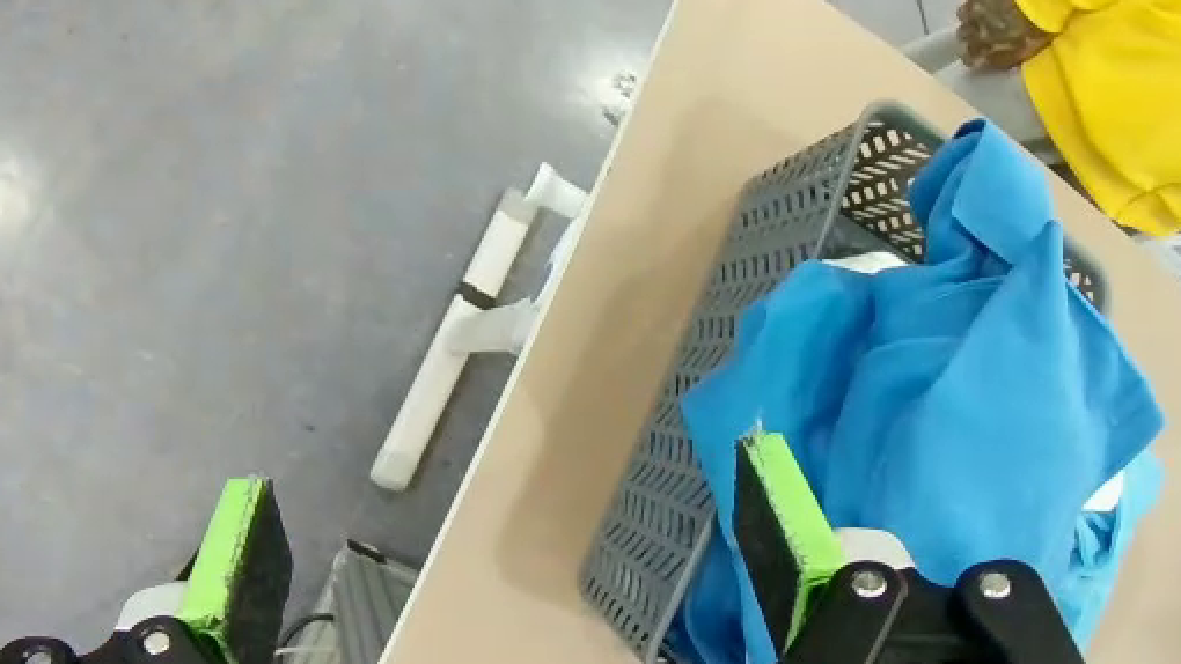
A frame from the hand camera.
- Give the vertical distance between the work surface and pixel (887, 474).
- 221 millimeters
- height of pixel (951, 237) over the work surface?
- 190 millimeters
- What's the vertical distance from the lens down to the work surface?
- 444 millimeters
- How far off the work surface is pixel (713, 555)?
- 124 millimeters
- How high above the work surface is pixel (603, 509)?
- 0 millimeters
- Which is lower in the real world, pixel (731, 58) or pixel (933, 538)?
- pixel (731, 58)
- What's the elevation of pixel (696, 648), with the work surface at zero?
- 110 millimeters
